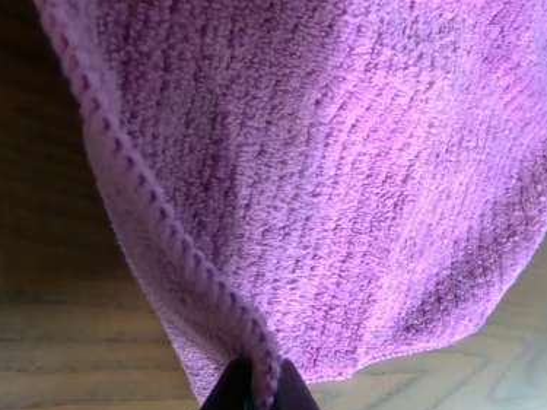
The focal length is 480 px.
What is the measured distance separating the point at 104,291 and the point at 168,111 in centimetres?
4.2

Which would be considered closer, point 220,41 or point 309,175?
point 220,41

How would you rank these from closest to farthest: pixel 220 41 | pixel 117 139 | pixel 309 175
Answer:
1. pixel 117 139
2. pixel 220 41
3. pixel 309 175

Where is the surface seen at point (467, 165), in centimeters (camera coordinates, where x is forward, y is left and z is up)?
(19.7, -7.9, 1.6)

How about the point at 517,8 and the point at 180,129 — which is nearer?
the point at 180,129

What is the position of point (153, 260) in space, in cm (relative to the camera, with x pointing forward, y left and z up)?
(9.5, 2.4, -1.1)

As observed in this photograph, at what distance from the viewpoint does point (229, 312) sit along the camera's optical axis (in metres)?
0.087

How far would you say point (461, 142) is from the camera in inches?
7.41

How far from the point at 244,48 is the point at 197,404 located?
10.2 cm

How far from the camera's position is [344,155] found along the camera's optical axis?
0.140 metres

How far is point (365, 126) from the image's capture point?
0.142 metres

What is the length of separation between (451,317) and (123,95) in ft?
0.563

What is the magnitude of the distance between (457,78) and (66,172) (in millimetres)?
137

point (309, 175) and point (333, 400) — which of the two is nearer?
point (309, 175)

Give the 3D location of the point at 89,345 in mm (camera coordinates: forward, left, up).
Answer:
(105, 42, -32)

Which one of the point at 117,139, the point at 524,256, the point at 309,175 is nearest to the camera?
the point at 117,139

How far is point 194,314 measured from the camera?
3.88 inches

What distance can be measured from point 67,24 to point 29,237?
0.039 metres

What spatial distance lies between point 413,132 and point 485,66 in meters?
0.048

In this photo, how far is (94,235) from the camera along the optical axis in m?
0.097

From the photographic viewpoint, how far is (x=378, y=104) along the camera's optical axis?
142 millimetres

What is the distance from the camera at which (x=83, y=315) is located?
4.01 inches

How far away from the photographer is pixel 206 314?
3.71 inches
